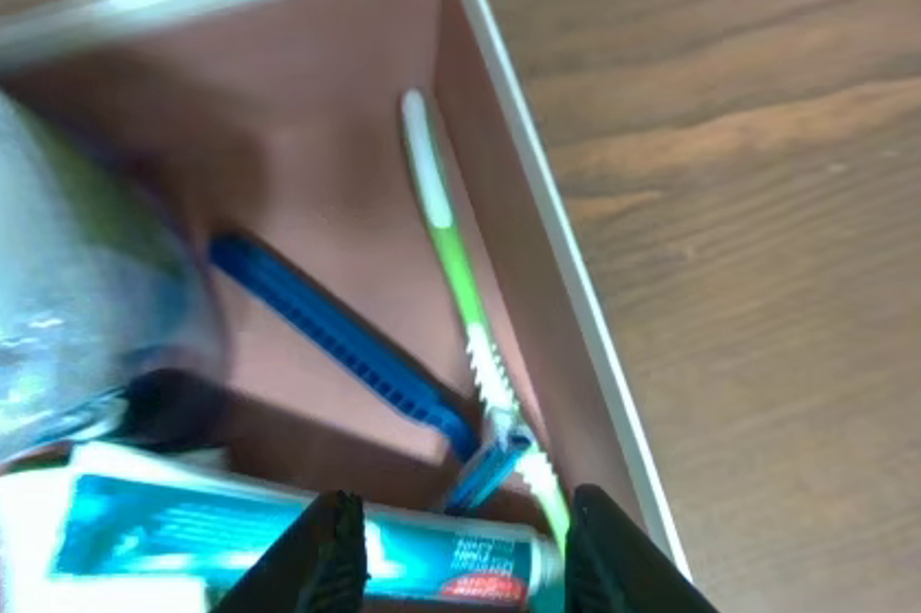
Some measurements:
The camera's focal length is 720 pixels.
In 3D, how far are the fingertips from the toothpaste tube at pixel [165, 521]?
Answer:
11.2 cm
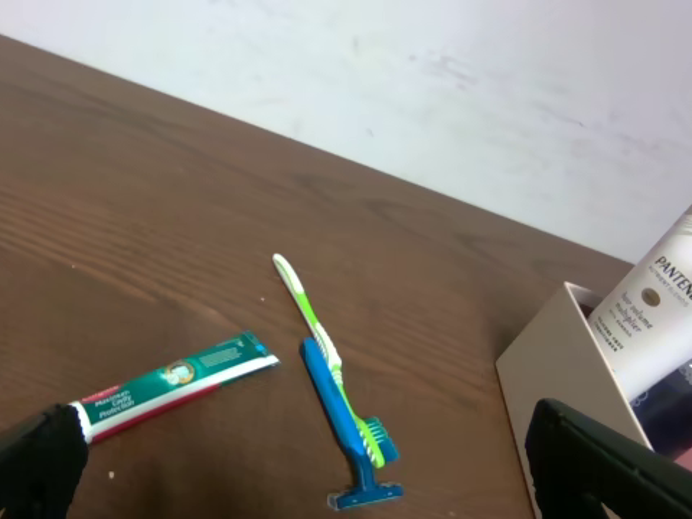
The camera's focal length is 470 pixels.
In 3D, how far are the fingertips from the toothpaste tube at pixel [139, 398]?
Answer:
16.9 cm
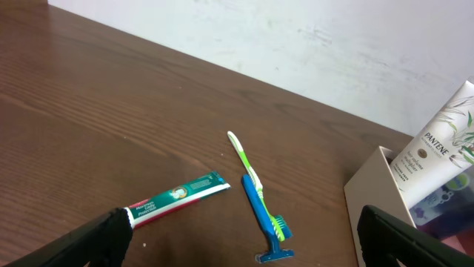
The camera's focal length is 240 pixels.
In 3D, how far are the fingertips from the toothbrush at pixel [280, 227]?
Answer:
19.8 cm
